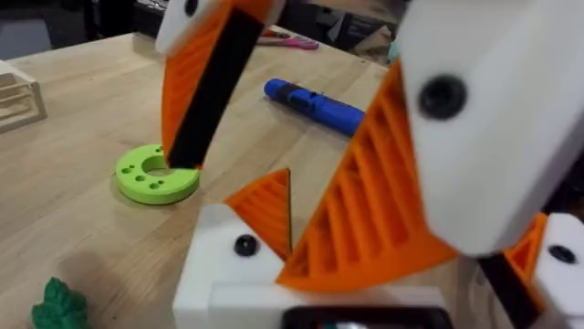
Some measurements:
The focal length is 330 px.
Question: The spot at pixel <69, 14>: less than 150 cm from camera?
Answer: no

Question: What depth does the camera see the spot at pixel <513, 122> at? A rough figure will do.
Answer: 0.06 m

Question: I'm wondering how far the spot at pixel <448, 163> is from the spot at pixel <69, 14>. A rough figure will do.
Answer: 3.62 m

